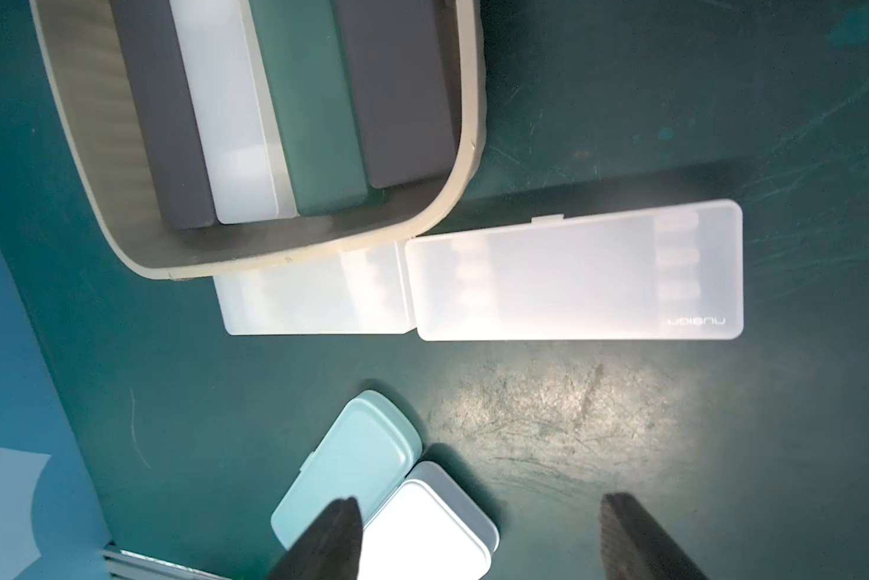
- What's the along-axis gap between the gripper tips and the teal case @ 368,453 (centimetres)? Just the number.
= 18.4
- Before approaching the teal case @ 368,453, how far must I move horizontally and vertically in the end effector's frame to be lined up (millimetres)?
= left by 91 / down by 162
